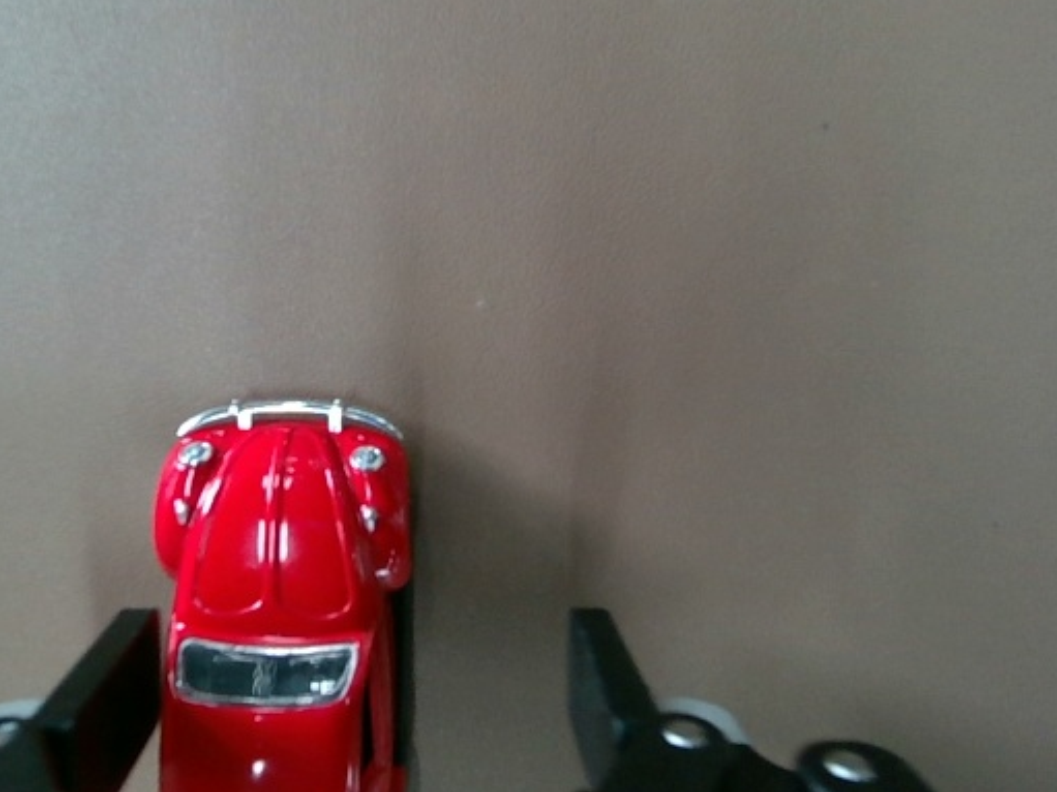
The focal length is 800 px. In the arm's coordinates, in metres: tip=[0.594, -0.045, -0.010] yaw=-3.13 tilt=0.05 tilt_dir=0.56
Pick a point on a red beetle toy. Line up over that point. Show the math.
Red beetle toy: at (282, 644)
Going straight down, the gripper lands at: (365, 634)
Error right in the picture ~ -0.009 m
Error up in the picture ~ 0.015 m
Picture right, in the arm's axes = (cos(yaw), sin(yaw)) = (cos(-3.13), sin(-3.13)) = (-1.000, -0.012)
Picture up, in the arm's axes = (-sin(yaw), cos(yaw)) = (0.012, -1.000)
Move = error right * picture right + error up * picture up = -0.009 * (-1.000, -0.012) + 0.015 * (0.012, -1.000) = (0.009, -0.015) m
Goal = tip + move = (0.594, -0.045) + (0.009, -0.015) = (0.603, -0.060) m
Length of the move = sqrt(0.009**2 + (-0.015)**2) = 0.017 m
Lined up already (within 0.02 m)? 0.017 < 0.02, so yes
